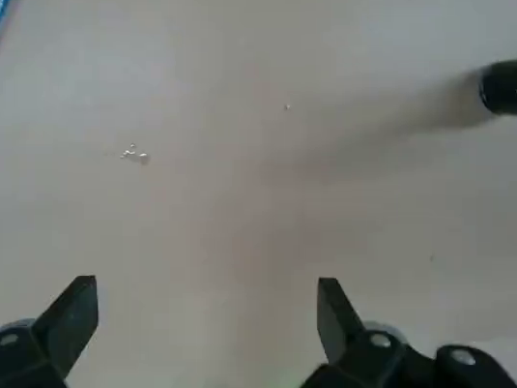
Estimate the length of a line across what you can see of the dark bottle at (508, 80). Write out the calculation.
Actual span ≈ 7.9 cm
Edges: (508, 61), (508, 113)
Apparent span = 113 - 61 = 52 px
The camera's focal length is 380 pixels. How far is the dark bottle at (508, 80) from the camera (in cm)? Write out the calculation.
Distance = focal length · actual span / apparent span = 380 · 7.9 / 52 = 57.7 cm
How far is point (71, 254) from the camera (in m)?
0.639
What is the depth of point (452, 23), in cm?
58.0
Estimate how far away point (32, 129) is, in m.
0.598
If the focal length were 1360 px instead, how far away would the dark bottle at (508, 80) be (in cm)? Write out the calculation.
Distance = focal length · actual span / apparent span = 1360 · 7.9 / 52 = 206.6 cm
